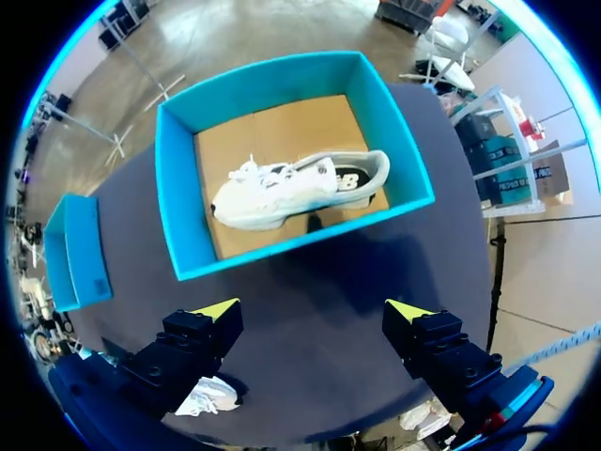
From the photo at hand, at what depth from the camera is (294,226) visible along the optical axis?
0.365 m

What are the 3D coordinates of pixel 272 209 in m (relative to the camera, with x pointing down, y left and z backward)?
(-0.032, 0.060, -0.283)

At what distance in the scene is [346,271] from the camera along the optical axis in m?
0.372

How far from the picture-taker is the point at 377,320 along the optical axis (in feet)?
1.233

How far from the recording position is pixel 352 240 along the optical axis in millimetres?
374

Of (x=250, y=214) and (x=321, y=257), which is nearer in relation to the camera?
(x=250, y=214)

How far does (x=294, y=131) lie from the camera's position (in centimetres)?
36.5

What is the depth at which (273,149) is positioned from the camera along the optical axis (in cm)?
36.1

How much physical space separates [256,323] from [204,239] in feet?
0.635

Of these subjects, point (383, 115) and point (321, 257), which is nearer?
point (383, 115)

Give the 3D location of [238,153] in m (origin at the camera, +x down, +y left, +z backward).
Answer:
(-0.154, 0.149, -0.354)

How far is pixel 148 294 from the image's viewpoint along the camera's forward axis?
13.04 inches

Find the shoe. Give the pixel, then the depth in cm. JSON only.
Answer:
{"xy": [300, 189], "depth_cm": 25.9}

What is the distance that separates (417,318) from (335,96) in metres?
0.457

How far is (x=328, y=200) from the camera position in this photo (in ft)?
0.902

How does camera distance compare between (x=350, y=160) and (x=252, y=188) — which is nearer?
(x=252, y=188)

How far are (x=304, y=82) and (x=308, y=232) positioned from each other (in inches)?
11.74

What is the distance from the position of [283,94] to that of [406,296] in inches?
19.58
